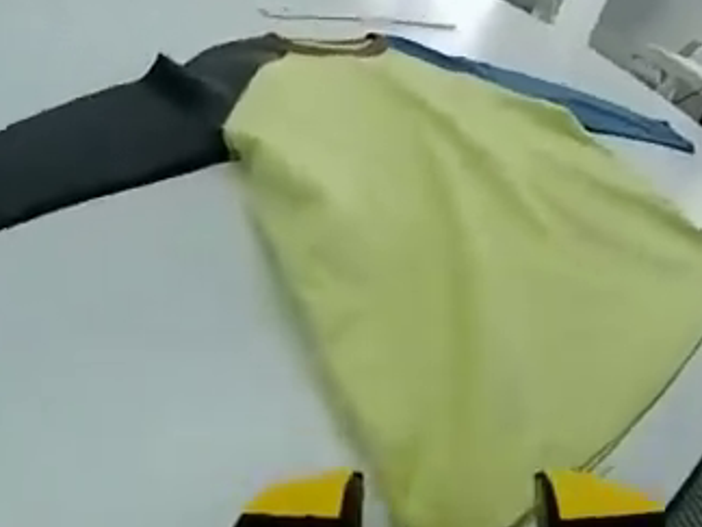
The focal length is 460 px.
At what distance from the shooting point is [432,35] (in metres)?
0.55

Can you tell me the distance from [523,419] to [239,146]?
210 millimetres

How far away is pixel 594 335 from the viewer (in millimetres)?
206

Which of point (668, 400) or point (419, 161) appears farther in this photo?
point (419, 161)

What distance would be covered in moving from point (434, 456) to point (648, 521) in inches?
3.48

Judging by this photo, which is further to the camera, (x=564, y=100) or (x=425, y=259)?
(x=564, y=100)

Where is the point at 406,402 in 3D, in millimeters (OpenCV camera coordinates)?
(20, 52, 164)

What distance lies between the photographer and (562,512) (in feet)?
0.27

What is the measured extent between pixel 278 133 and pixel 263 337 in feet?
0.46

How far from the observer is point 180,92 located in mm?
302

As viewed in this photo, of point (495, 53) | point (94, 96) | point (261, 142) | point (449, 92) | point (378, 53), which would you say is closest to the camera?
point (261, 142)

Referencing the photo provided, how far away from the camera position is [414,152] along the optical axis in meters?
0.29

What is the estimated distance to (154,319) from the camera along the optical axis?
17.5cm

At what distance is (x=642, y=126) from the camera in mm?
491

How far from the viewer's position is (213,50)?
37.5 cm

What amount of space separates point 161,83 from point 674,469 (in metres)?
0.40

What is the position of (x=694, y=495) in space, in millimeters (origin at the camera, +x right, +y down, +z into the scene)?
(150, 107, 143)

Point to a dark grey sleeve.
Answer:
[11,174]

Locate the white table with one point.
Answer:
[55,402]
